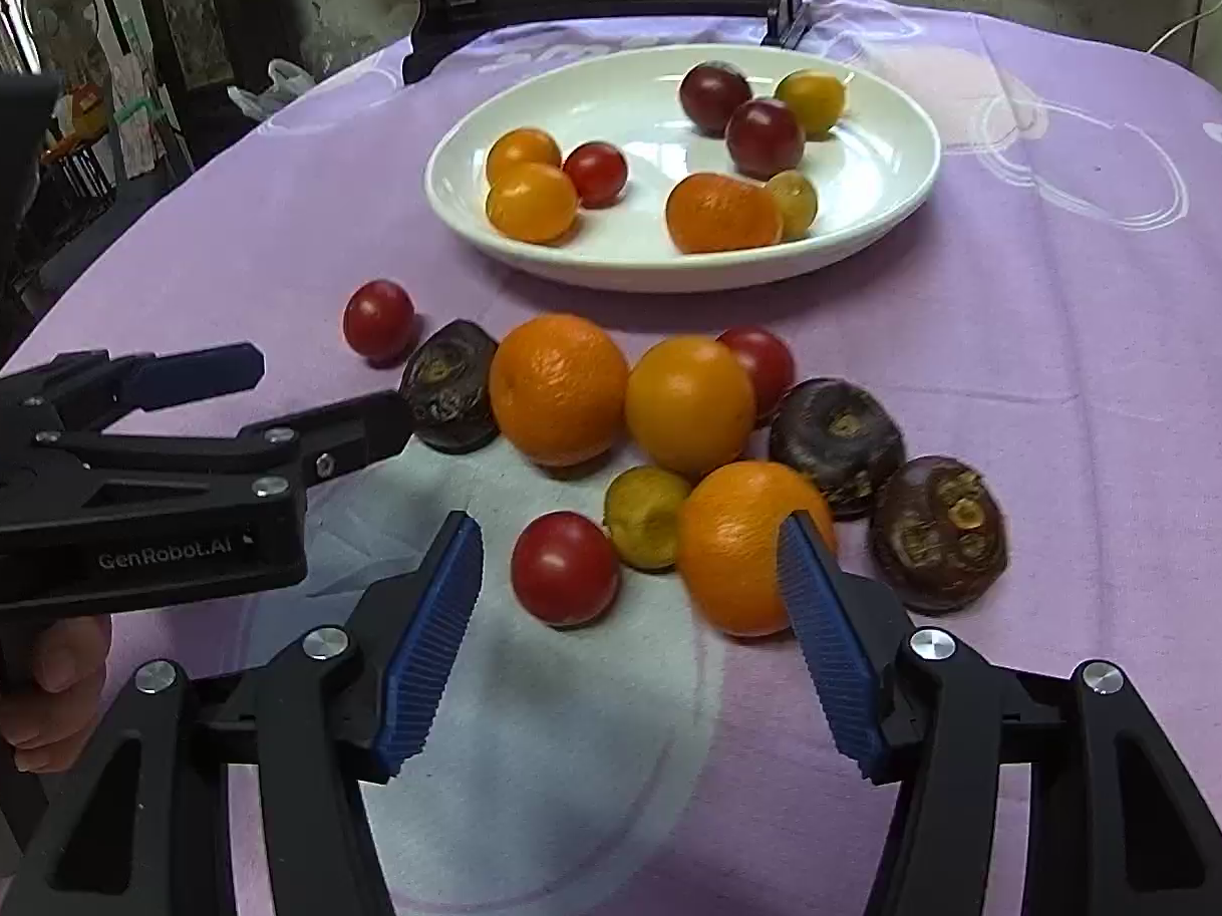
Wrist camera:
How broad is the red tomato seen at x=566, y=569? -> Around 2.9 cm across.
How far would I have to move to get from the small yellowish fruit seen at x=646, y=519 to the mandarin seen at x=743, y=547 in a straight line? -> It's about 3.2 cm.
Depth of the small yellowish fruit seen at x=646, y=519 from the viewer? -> Estimated at 15.8 cm.
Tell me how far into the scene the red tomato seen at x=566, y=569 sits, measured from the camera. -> 14.9 cm.
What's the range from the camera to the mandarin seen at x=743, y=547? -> Looks like 13.4 cm.
